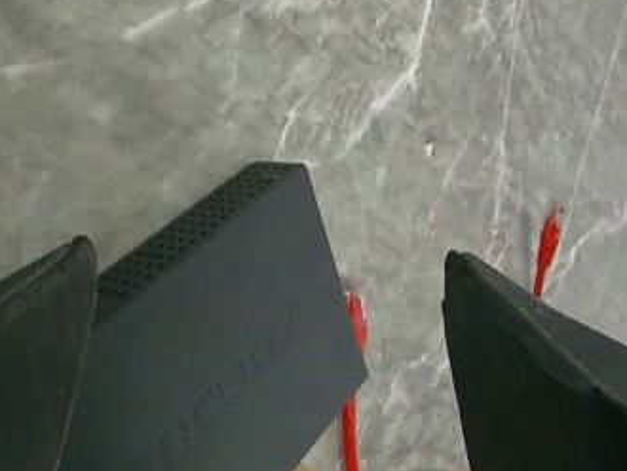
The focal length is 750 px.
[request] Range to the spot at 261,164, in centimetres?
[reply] 27.9 centimetres
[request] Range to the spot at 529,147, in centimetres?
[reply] 49.2 centimetres
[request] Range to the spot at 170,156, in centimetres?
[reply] 25.2 centimetres
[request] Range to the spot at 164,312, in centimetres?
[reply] 22.3 centimetres
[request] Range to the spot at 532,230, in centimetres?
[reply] 50.4 centimetres
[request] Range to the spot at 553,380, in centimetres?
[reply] 8.9 centimetres
